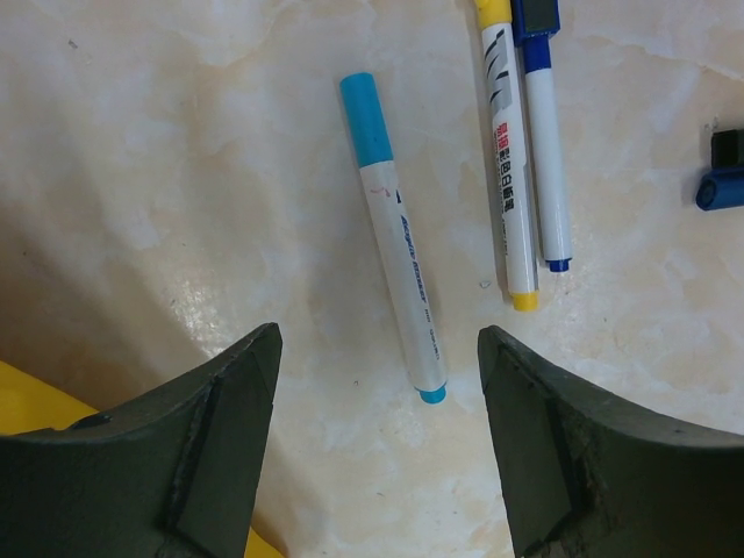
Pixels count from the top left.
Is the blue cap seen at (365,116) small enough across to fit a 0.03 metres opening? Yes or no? yes
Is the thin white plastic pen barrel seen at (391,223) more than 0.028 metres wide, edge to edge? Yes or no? no
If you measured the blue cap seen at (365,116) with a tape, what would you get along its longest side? 0.030 metres
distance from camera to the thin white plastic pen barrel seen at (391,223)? 0.161 metres
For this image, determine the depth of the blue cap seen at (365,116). 0.155 metres
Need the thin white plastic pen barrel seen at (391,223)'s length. 0.122 metres
